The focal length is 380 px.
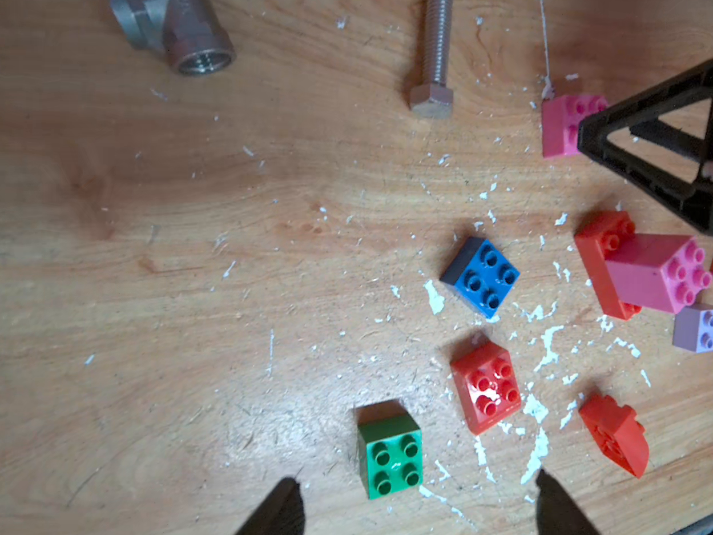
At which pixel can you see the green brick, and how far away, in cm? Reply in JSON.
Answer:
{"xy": [391, 455], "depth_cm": 20.0}

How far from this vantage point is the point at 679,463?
0.29 m

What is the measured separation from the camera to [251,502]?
208mm

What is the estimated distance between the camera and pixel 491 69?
21.6 cm

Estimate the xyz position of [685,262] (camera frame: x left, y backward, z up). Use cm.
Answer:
(-19.1, -19.7, 0.3)

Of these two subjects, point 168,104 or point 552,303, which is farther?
point 552,303

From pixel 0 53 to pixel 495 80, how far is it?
0.724 ft

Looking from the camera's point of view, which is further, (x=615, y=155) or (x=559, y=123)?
(x=559, y=123)

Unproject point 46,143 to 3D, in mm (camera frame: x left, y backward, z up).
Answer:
(120, -174, 46)

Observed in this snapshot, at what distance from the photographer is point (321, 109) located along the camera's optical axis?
0.20 meters

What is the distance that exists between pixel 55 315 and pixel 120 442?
0.06m

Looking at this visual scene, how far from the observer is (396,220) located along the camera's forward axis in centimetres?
21.1

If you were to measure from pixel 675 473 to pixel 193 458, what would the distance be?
0.38m

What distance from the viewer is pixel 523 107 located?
0.732 feet

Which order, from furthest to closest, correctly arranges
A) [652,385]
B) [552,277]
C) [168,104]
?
[652,385] > [552,277] > [168,104]

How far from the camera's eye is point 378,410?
0.22m

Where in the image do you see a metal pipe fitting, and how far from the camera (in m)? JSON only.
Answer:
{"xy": [168, 10], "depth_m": 0.158}

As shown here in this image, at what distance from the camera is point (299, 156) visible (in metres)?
0.20

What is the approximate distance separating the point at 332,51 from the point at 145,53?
79mm
